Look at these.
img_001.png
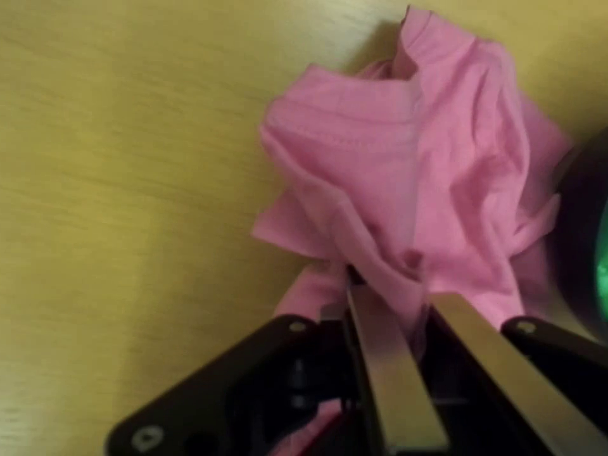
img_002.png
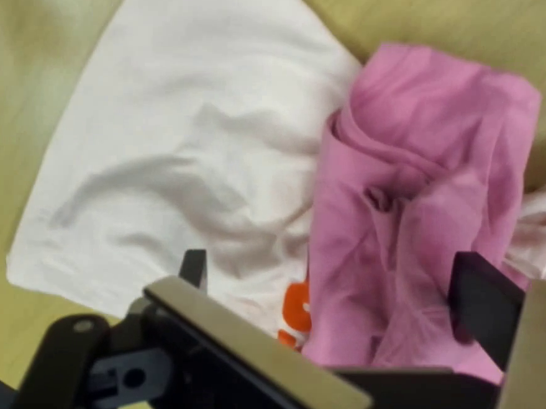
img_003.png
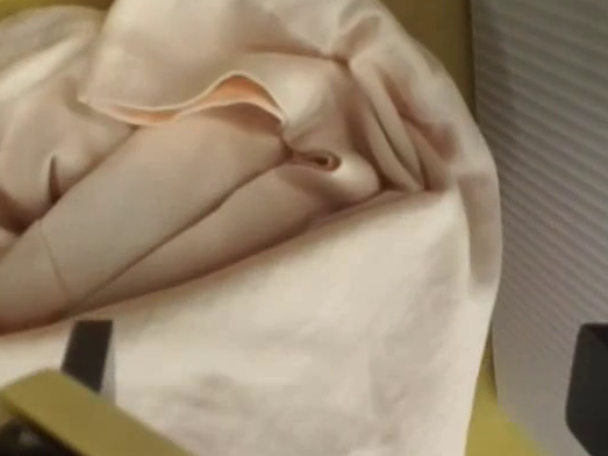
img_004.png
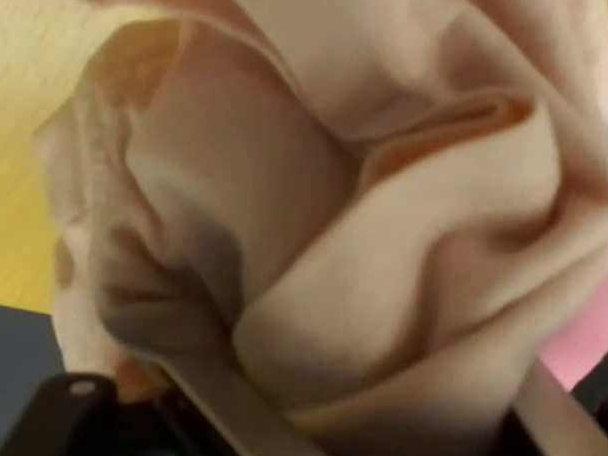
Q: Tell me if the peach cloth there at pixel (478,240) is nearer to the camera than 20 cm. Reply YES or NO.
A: YES
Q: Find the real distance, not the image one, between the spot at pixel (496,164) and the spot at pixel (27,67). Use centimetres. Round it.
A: 27 cm
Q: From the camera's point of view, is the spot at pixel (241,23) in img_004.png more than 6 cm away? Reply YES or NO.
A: YES
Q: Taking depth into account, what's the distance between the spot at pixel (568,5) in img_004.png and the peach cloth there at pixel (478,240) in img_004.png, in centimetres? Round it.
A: 4 cm
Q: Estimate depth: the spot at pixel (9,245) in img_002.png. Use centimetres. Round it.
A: 32 cm
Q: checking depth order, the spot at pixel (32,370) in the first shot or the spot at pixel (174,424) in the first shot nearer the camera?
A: the spot at pixel (174,424) in the first shot
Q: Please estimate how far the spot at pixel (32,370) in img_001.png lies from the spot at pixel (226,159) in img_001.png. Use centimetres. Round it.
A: 15 cm
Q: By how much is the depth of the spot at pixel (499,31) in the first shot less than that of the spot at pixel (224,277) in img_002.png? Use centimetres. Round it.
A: 4 cm
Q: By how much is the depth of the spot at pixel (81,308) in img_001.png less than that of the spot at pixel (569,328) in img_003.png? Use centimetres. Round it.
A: 7 cm
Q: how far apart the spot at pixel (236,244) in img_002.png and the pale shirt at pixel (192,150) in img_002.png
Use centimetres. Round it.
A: 7 cm
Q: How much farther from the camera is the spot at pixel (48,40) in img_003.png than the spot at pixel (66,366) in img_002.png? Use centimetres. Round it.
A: 15 cm
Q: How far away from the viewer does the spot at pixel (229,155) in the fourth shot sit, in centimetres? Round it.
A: 12 cm
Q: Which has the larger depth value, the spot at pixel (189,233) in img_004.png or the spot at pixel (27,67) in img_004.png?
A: the spot at pixel (27,67) in img_004.png
